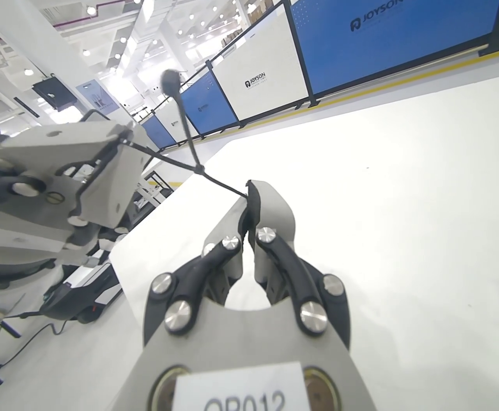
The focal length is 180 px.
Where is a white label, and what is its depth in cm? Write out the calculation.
Location: (276, 387)
Endpoints: (175, 386), (305, 386)
Apparent span = 305 − 175 = 130 px
True span ≈ 3.1 cm
Depth = focal length × true span ÷ apparent span = 180 × 3.1 ÷ 130 = 4.3 cm
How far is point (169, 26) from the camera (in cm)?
412.0
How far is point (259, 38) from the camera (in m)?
1.914
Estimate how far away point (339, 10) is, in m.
1.381
